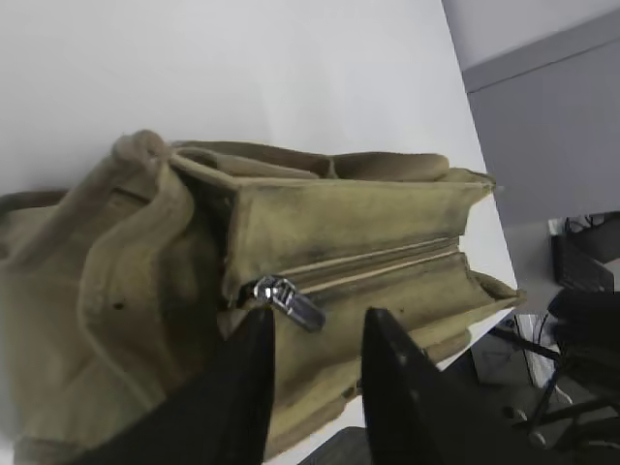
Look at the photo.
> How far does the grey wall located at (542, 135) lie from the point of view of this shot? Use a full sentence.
From the viewpoint of this photo, the grey wall located at (542, 135) is 1077 mm away.
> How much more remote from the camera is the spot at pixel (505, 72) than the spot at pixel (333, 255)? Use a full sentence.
Taking the spot at pixel (333, 255) as the reference, the spot at pixel (505, 72) is farther away by 893 mm.
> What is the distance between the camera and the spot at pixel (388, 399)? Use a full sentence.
The spot at pixel (388, 399) appears at a camera distance of 92 mm.
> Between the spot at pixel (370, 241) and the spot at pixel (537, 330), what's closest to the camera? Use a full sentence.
The spot at pixel (370, 241) and the spot at pixel (537, 330) differ in depth, and the closer of them is the spot at pixel (370, 241).
